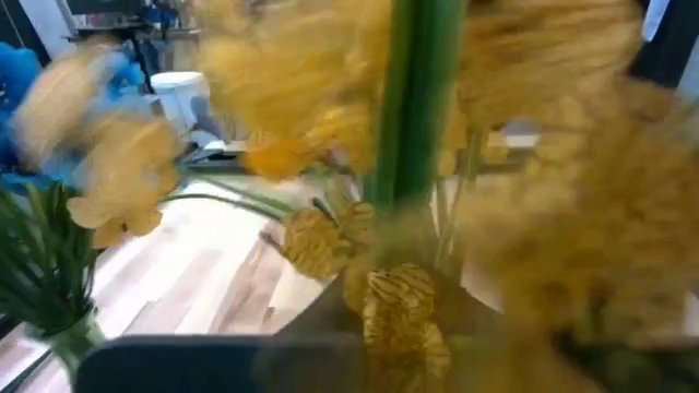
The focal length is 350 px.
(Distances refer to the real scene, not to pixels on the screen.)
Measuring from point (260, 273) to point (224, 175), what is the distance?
31.4 cm

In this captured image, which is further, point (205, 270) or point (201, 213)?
point (201, 213)

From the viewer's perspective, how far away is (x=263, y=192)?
2.018 feet

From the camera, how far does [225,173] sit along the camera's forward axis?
0.69 meters

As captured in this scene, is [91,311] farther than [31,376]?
No

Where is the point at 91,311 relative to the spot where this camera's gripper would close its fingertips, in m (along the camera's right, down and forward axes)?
(-0.183, 0.055, 0.121)

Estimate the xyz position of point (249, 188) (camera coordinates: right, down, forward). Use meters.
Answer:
(-0.184, -0.020, 0.630)

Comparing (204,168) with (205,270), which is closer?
(205,270)

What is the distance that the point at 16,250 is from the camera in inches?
7.23

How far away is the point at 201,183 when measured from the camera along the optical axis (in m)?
0.66

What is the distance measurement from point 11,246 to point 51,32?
5.36m

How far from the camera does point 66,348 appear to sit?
22.2cm

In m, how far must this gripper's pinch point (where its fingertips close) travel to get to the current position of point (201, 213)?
0.53

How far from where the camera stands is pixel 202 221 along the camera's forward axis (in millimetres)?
549

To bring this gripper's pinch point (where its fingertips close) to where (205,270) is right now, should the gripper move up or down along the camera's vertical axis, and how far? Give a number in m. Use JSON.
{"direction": "down", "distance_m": 0.071}

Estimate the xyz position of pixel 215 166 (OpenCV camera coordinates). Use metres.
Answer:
(-0.269, -0.065, 0.693)

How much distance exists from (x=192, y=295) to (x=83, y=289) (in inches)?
7.81

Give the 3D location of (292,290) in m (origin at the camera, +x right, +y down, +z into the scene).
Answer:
(-0.070, 0.106, 0.410)

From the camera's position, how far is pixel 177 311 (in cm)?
39.2

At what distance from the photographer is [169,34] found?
162.12 inches

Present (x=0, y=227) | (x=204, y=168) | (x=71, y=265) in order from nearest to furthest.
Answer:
(x=0, y=227) < (x=71, y=265) < (x=204, y=168)

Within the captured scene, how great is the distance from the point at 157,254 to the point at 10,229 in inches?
12.72

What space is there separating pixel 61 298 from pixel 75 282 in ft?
0.04

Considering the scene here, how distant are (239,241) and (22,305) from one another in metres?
0.30

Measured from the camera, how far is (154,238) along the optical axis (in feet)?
1.69

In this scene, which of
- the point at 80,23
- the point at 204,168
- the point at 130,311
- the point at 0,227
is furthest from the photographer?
the point at 80,23
